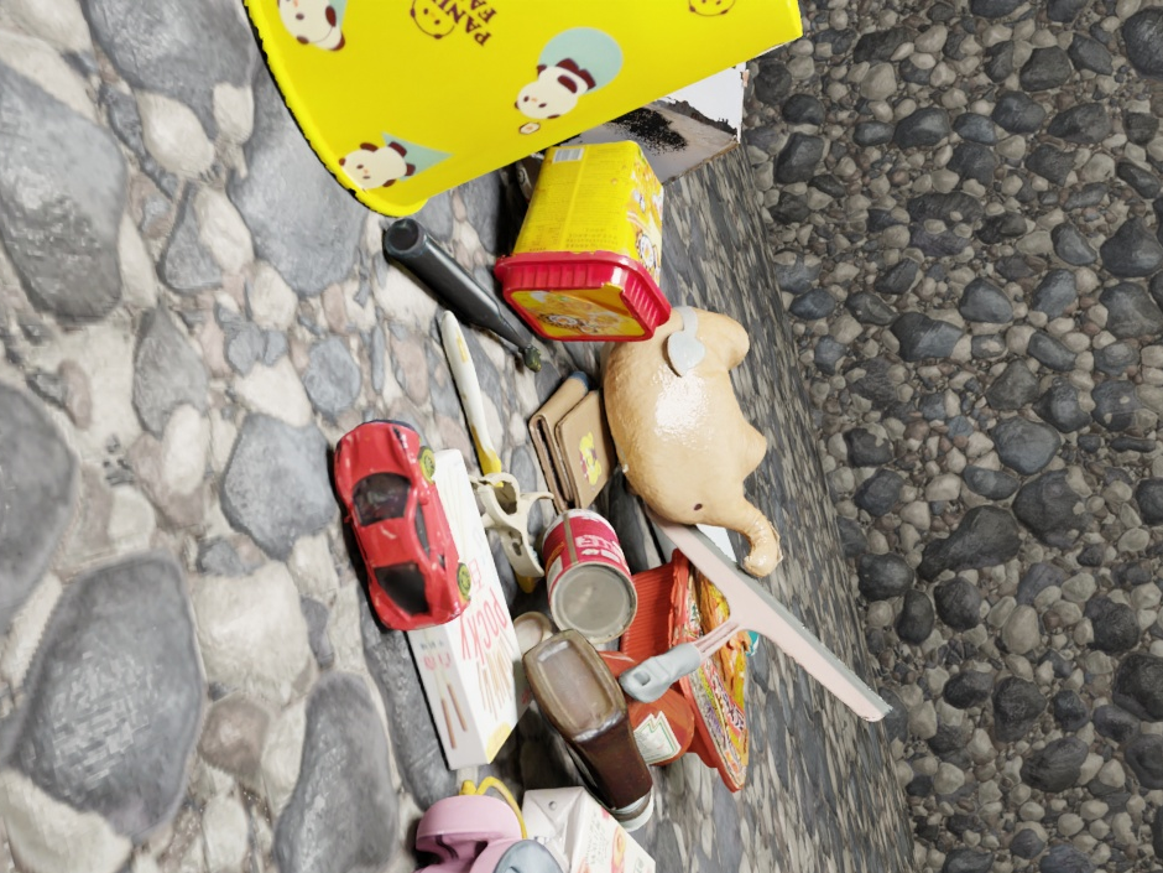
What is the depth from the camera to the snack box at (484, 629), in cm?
62.2
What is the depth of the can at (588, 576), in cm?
74.4
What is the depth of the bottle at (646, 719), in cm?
77.1
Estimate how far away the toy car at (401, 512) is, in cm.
55.5
